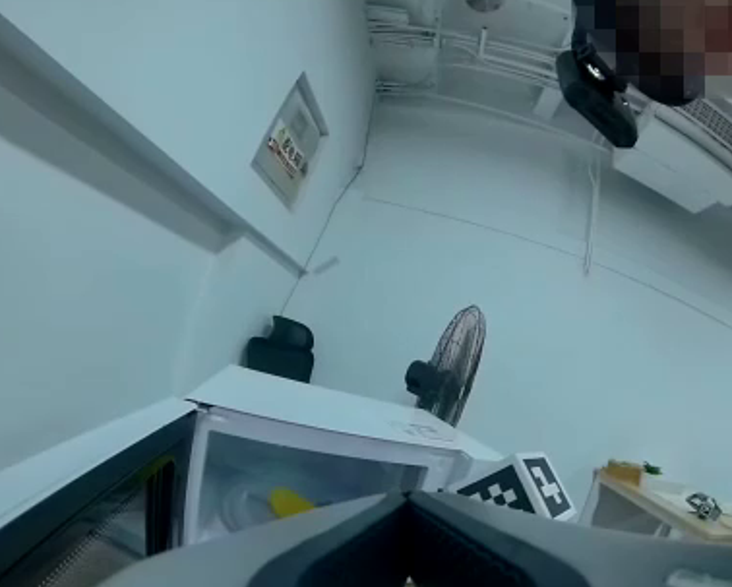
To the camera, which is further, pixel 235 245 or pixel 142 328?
pixel 235 245

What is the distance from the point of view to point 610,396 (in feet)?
4.802

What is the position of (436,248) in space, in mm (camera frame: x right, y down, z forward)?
(448, -294, 1867)

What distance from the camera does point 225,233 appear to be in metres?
1.295

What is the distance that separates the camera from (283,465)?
1.726 ft

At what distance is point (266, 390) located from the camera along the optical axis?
411 millimetres

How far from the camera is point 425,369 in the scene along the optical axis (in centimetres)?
126.3

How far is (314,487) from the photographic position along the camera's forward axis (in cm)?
49.6

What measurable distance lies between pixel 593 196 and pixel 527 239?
0.665 m

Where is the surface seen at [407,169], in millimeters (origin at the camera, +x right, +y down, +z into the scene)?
(279, -881, 2040)

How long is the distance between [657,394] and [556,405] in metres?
0.856

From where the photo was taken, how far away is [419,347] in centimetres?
172.9

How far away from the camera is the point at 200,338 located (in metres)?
1.210

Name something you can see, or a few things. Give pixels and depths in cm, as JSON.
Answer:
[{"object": "fan", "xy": [450, 359], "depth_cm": 125.8}]

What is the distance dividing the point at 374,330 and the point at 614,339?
162.4 cm

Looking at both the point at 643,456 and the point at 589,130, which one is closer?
the point at 643,456

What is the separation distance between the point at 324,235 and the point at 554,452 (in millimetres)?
2084

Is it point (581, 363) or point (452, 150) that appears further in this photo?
point (452, 150)
